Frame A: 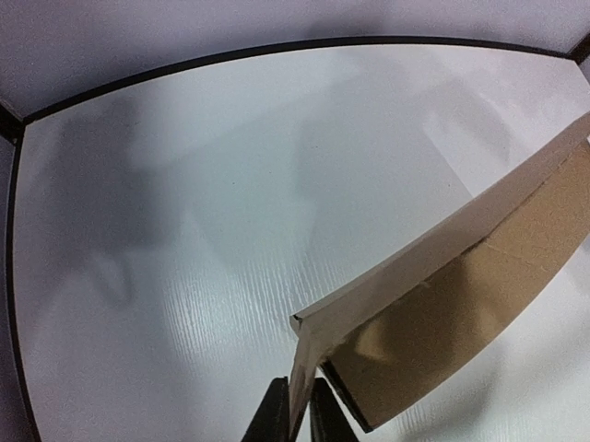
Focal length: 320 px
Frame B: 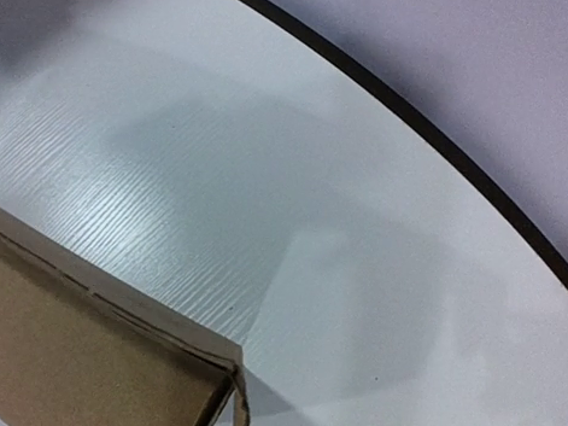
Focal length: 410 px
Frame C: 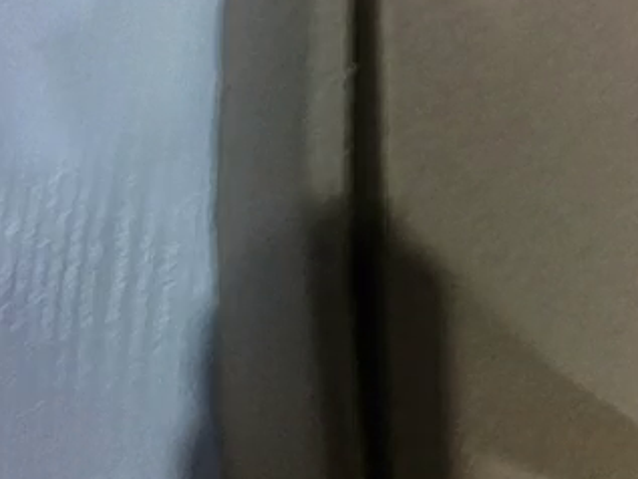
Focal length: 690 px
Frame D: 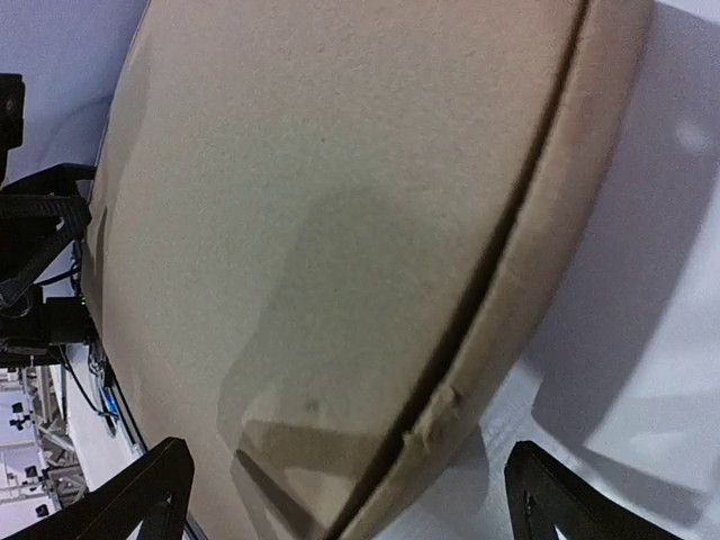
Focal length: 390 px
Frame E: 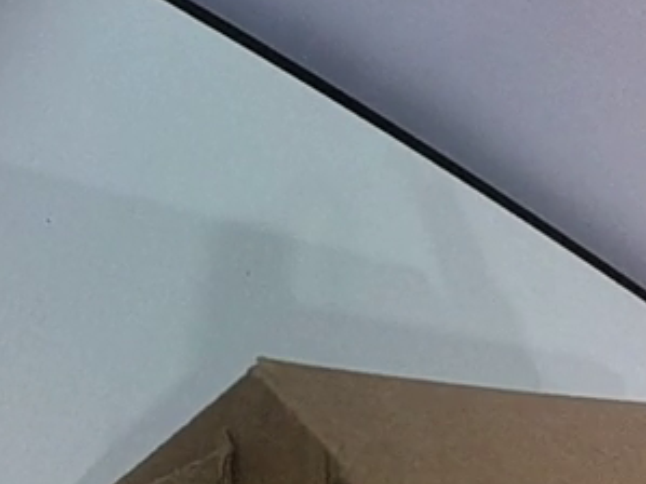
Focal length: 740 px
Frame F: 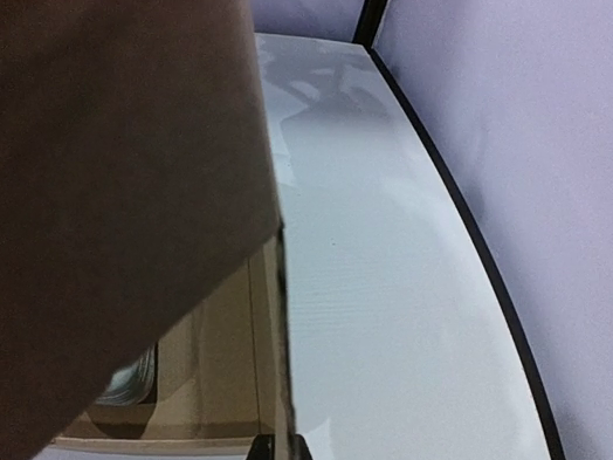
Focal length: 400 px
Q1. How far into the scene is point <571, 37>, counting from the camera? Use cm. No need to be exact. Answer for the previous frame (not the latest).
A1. about 46 centimetres

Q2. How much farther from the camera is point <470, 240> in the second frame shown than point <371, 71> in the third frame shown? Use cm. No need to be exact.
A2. 25 centimetres

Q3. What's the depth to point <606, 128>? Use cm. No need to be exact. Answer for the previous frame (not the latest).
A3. about 51 centimetres

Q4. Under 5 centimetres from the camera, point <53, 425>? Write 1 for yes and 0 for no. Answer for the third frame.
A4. 0

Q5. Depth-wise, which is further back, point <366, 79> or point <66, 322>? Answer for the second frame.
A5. point <366, 79>

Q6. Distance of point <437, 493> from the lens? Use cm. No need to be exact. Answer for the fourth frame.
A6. about 13 centimetres

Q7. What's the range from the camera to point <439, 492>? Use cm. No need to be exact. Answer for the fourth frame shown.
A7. about 13 centimetres

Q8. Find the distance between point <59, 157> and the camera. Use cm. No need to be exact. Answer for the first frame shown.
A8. about 35 centimetres

